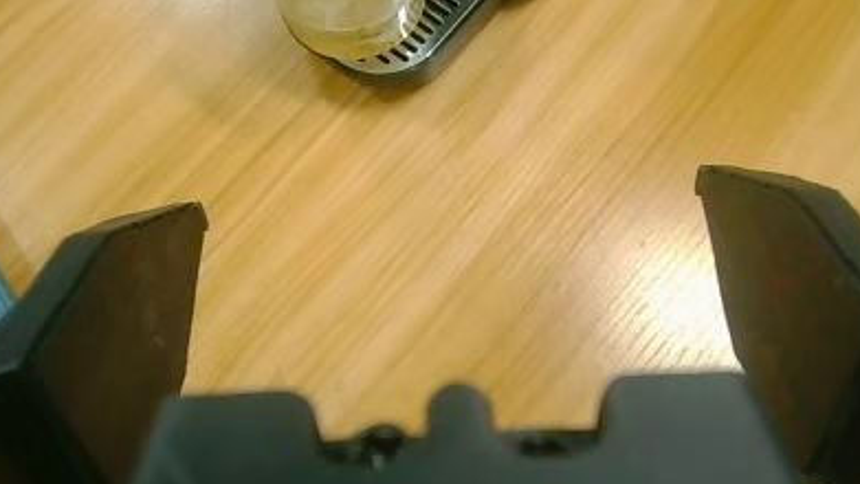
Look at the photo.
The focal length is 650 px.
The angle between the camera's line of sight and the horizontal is 72°.
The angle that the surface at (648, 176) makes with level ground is 0°.
